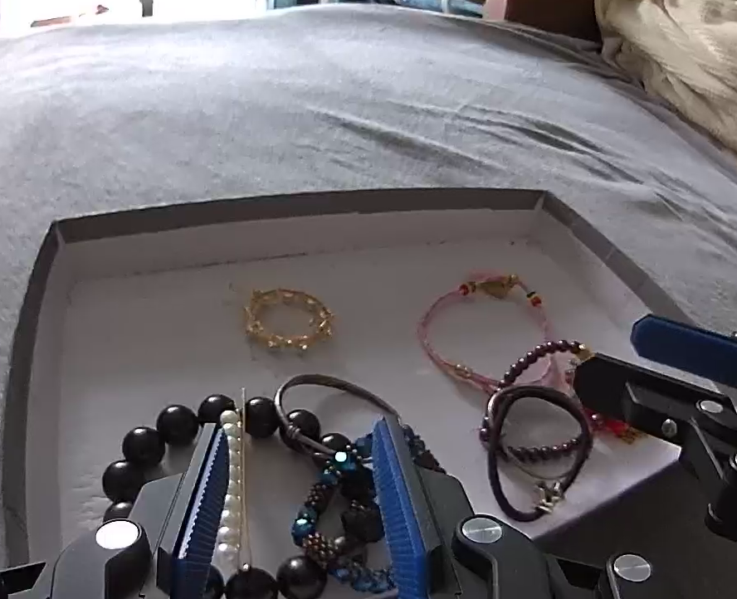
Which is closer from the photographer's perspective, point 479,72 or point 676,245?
point 676,245

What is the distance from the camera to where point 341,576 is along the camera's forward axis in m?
0.132

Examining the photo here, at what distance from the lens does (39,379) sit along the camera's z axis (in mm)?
153

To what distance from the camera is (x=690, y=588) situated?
14.7 cm

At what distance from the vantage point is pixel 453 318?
25.1cm

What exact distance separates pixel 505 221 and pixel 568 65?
2.803 ft

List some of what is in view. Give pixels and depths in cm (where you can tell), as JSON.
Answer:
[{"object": "gold bracelet", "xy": [289, 321]}, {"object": "grey tray", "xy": [31, 344], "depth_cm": 15.4}, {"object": "blue bead bracelet", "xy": [339, 510]}, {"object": "dark cord bracelet", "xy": [495, 464]}, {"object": "pink cord bracelet", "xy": [459, 336]}, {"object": "black bead bracelet", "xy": [148, 444]}]

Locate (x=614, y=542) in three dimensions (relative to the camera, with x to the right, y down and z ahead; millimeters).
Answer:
(96, 90, 162)

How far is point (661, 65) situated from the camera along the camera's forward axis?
2.912 ft

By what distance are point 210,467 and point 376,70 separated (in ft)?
1.982

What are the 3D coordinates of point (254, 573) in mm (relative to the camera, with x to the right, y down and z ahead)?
(-29, 75, 122)

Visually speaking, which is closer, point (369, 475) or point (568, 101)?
point (369, 475)

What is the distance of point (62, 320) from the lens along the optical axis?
194mm

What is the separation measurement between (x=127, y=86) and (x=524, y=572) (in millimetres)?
545

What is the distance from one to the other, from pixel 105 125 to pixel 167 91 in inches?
4.05

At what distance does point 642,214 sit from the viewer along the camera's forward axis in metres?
0.407

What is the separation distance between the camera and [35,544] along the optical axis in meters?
0.104

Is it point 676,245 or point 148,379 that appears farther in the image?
point 676,245
